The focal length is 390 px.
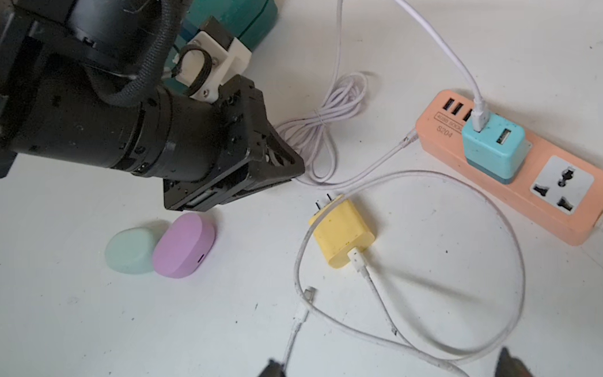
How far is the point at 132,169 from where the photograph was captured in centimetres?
28.1

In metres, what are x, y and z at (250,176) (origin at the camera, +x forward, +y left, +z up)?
(0.292, 0.033, 0.009)

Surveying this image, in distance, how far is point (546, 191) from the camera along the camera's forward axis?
0.256 metres

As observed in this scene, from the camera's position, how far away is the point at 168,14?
0.713 feet

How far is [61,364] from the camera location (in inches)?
17.51

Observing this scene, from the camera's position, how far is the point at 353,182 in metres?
0.369

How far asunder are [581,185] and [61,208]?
22.47 inches

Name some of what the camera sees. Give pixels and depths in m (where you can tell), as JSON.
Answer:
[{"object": "boxy yellow charger", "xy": [342, 234], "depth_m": 0.328}, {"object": "loose thin cable", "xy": [520, 280]}]

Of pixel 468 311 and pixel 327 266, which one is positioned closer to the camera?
pixel 468 311

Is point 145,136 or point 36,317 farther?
point 36,317

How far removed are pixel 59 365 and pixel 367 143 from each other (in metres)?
0.360

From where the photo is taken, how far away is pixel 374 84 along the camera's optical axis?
406 mm

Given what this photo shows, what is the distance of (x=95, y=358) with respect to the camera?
42.8 cm

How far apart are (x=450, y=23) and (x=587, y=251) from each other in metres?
0.261

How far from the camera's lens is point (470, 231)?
29.9cm

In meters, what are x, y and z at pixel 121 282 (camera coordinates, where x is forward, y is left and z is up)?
(0.454, 0.176, -0.088)

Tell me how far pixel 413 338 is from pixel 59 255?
41.8cm

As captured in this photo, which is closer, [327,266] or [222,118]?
[222,118]
